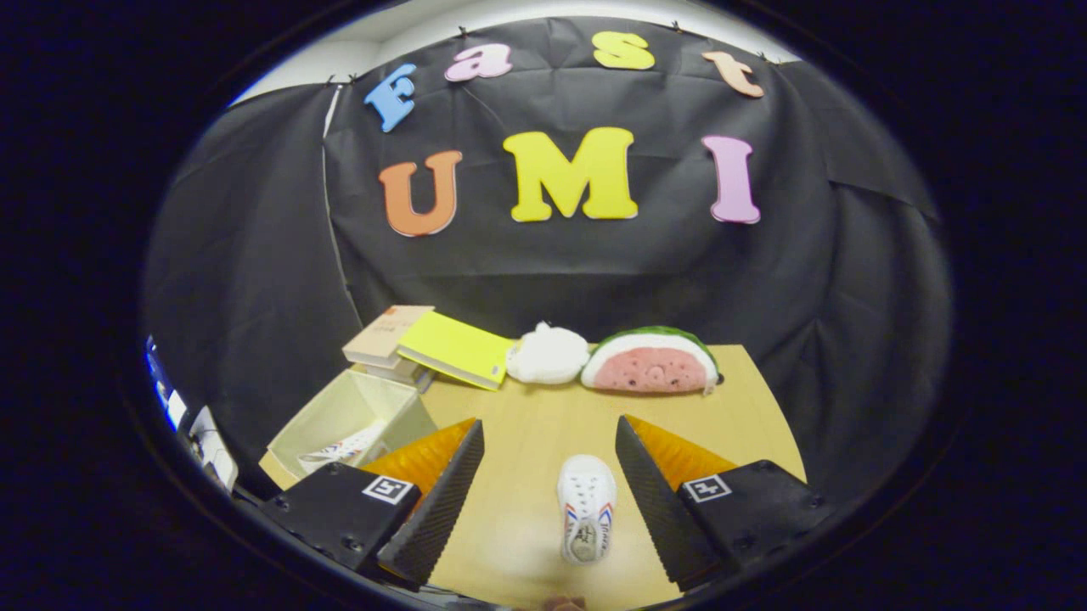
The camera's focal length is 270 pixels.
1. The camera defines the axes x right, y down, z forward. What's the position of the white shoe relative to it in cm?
[4.9, 26.7, 30.3]
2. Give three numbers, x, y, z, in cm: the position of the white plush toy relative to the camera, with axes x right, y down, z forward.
[-0.5, 10.2, 56.7]
